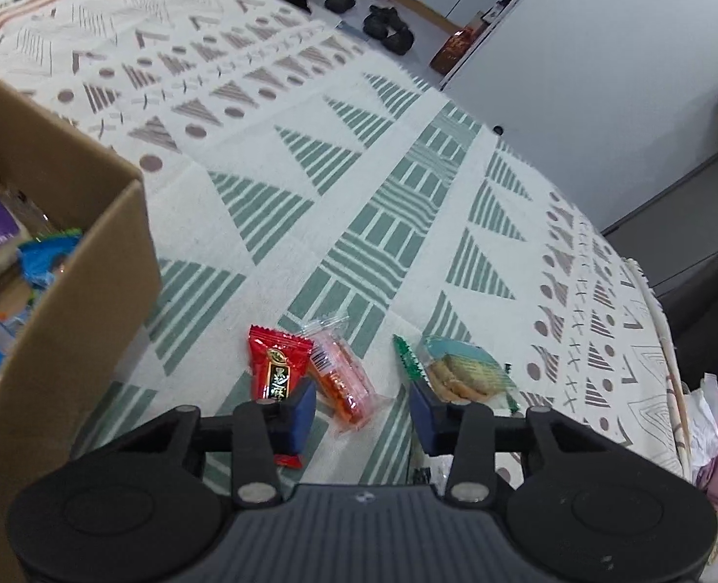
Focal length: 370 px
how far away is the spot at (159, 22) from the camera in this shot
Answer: Roughly 27.5 cm
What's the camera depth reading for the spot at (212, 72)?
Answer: Roughly 27.0 cm
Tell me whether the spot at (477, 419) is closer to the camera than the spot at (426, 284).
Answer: Yep
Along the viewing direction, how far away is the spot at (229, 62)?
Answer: Roughly 28.6 cm
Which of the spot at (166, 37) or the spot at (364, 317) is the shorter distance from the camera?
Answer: The spot at (364, 317)
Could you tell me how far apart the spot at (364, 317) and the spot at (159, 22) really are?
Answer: Roughly 39.2 cm
